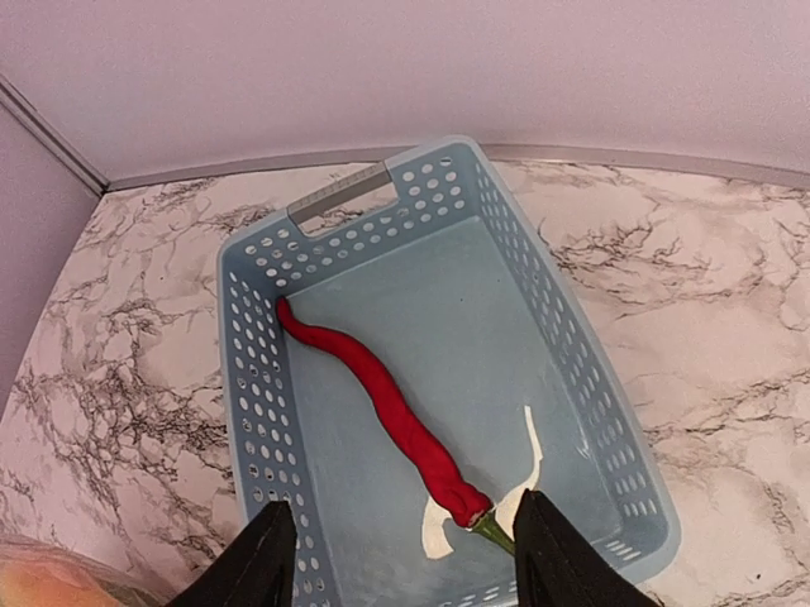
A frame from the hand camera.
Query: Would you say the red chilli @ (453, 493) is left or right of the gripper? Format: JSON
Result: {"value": "right"}
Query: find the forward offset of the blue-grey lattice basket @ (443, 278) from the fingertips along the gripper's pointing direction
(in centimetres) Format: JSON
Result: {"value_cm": 25.0}
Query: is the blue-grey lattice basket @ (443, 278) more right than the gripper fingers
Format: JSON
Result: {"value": true}
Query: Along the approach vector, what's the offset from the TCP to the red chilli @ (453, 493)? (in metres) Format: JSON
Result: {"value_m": 0.107}
